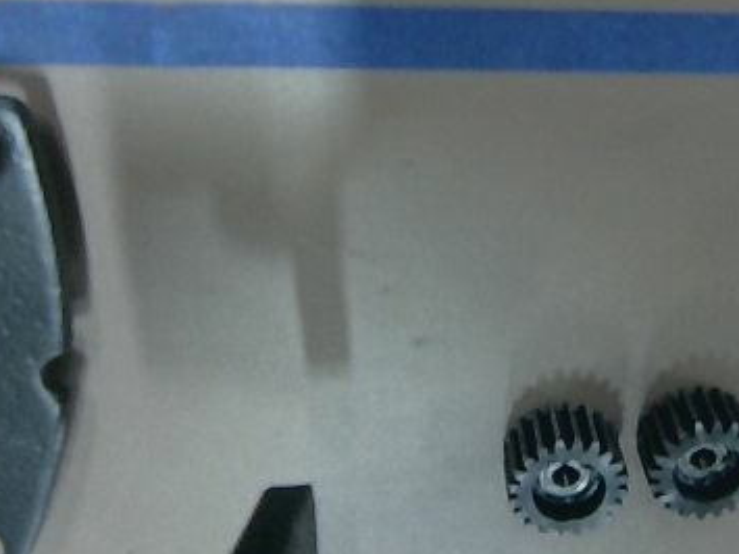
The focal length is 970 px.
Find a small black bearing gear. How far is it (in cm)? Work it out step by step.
Location: (569, 482)
Endpoints: (548, 407), (580, 532)
Span in pixels = √((580 - 548)² + (532 - 407)²) = 129 px
Actual span ≈ 2.3 cm
Distance = focal length · actual span / span in pixels = 970 · 2.3 / 129 = 17.3 cm
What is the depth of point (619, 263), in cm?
16.3
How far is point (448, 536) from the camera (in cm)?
18.1
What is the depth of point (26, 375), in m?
0.147
